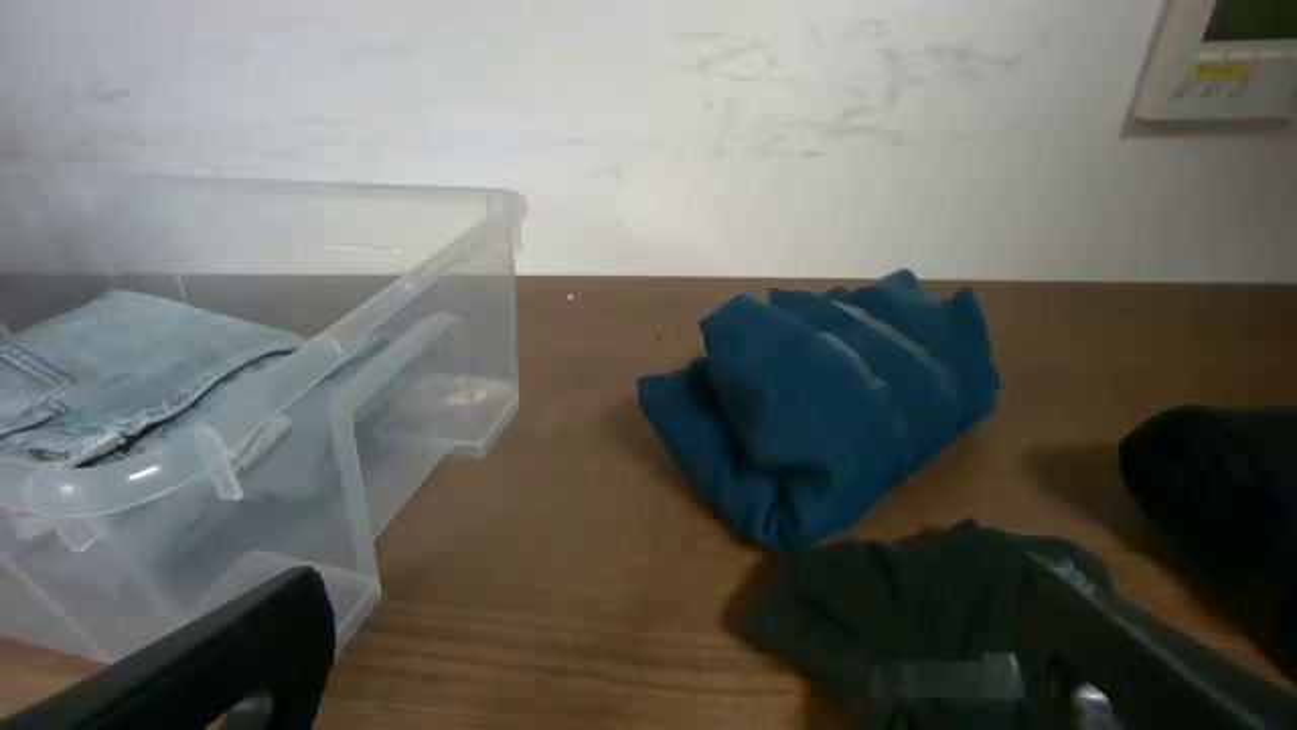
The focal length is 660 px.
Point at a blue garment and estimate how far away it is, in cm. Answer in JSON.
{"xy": [844, 378], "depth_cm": 30.5}
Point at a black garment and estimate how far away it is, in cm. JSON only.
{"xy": [866, 607], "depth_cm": 25.5}
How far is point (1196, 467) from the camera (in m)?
0.285
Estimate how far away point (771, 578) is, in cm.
30.7
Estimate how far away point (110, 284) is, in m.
0.479
